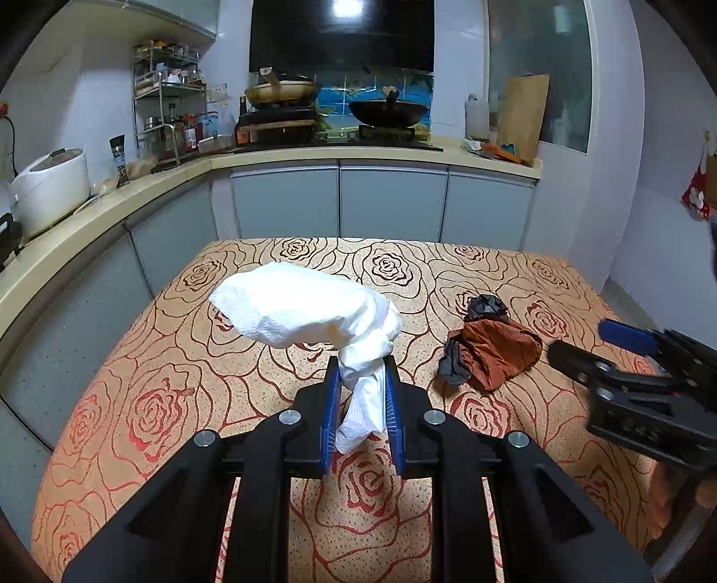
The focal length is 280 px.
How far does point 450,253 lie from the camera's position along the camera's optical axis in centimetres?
39.7

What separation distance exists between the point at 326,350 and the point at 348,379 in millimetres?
139

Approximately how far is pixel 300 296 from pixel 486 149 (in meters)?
1.115

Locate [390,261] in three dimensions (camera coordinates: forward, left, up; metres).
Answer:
(0.373, -0.044, 0.050)

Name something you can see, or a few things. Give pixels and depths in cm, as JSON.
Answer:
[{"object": "crumpled white paper towel", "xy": [304, 309], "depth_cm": 9.9}]

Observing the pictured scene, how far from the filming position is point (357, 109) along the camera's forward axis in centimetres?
87.3

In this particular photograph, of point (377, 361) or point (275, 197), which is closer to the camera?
point (377, 361)

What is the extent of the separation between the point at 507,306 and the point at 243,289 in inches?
11.63

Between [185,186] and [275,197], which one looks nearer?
[185,186]

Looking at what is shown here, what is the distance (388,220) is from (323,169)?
0.280 m

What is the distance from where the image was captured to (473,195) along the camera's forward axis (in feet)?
2.855

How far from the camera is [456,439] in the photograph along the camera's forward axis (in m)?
0.067

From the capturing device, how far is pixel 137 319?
10.21 inches

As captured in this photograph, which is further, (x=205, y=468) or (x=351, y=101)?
(x=351, y=101)

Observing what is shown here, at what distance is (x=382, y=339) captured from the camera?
104mm

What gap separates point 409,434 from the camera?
0.239 feet

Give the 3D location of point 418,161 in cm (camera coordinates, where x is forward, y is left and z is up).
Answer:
(80.3, -19.5, 44.1)

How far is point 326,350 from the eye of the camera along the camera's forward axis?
0.239m
